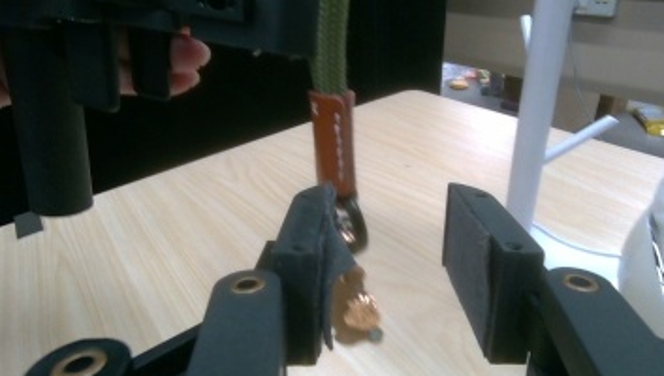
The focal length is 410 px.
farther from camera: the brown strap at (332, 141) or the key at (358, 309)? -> The key
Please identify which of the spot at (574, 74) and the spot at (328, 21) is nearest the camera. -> The spot at (328, 21)
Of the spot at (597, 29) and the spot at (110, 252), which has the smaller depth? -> The spot at (110, 252)
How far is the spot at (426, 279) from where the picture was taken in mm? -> Approx. 296 mm
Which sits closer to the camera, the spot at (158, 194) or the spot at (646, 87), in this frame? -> The spot at (158, 194)
